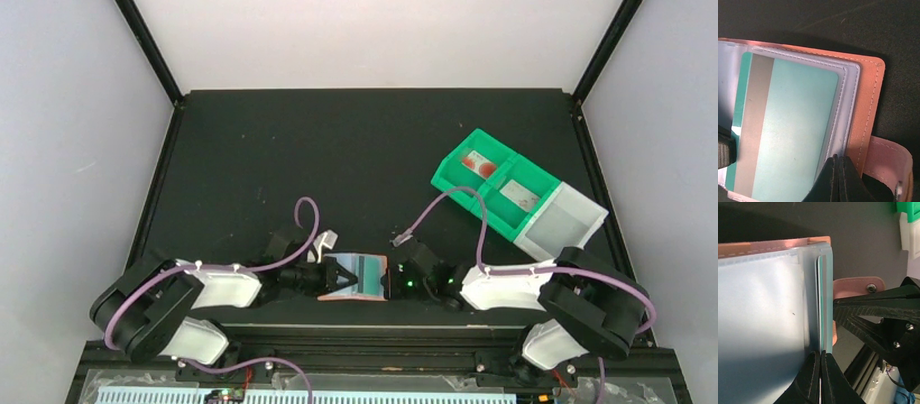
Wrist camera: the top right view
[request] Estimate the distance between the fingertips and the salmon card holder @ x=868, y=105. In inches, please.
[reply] 1.5
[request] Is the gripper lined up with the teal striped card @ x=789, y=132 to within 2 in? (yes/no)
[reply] yes
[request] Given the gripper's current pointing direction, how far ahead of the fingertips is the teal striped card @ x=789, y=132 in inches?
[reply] 0.5
